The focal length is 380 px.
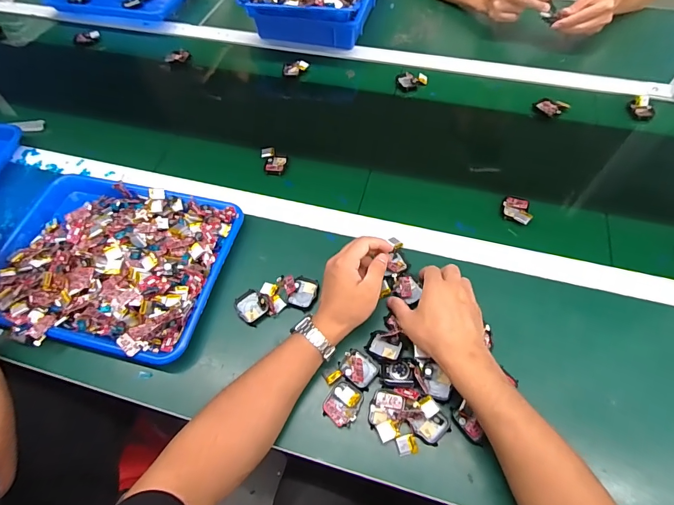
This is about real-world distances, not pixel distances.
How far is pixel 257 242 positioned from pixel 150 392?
0.774 feet

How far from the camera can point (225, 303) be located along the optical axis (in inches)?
20.02

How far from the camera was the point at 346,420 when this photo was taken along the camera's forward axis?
1.419 feet

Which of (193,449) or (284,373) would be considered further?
(284,373)

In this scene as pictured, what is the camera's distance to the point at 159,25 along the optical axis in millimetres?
860

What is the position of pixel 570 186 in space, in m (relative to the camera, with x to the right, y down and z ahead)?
(0.666, -0.188, 1.084)

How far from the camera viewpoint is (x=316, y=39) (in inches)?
31.40

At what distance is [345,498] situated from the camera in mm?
557

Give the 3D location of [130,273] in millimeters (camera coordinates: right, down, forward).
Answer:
(-275, 28, 507)

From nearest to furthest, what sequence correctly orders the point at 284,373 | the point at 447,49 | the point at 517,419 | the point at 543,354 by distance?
1. the point at 517,419
2. the point at 284,373
3. the point at 543,354
4. the point at 447,49

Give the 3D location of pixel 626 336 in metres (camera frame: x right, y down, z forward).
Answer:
(0.359, 0.104, 0.470)

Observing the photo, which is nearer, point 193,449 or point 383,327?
point 193,449

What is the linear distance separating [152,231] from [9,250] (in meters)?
0.21

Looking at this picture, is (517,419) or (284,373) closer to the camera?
(517,419)

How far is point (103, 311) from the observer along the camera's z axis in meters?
0.49

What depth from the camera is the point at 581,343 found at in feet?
1.55

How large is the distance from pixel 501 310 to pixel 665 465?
0.738ft

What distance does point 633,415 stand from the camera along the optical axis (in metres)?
0.43

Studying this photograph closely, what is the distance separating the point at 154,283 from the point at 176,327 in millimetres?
69

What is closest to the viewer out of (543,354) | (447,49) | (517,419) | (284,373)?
(517,419)

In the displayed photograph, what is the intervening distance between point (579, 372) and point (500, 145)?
89.4 cm

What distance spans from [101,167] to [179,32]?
411 millimetres

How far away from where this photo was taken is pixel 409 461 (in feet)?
1.37
